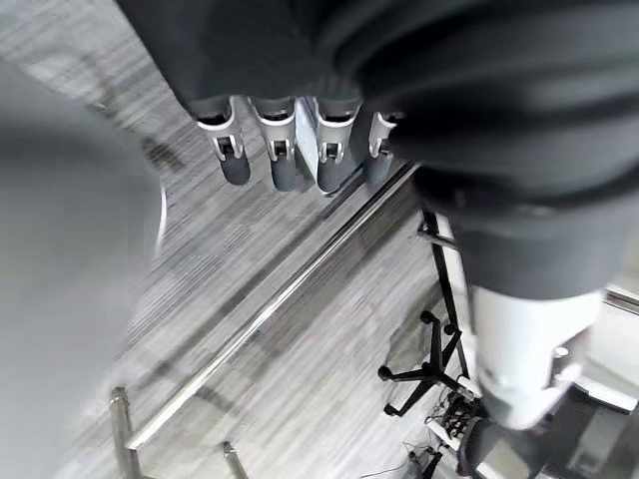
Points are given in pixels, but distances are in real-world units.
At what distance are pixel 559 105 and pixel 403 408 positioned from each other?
1628 mm

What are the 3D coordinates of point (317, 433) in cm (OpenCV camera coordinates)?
(-3.8, 67.8, 120.4)

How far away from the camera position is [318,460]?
4.174 feet

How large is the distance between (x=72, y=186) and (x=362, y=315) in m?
1.01

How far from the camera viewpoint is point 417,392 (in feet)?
4.67

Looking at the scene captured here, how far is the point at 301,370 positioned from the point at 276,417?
17.6cm

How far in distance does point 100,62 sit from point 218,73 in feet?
1.91

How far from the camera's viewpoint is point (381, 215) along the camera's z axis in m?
1.00

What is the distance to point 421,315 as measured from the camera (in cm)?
137.5

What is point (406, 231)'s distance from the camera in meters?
1.10

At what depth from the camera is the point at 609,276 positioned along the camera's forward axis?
53mm

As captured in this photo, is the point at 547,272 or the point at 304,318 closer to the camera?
the point at 547,272

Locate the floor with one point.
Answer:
[254,210]

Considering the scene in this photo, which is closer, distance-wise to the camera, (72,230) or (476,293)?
(476,293)

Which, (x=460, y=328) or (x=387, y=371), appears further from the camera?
(x=460, y=328)

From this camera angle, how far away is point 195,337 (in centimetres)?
75.3

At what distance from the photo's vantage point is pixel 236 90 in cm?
9.2

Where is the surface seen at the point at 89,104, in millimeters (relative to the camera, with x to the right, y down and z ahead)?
(-380, -245, 502)
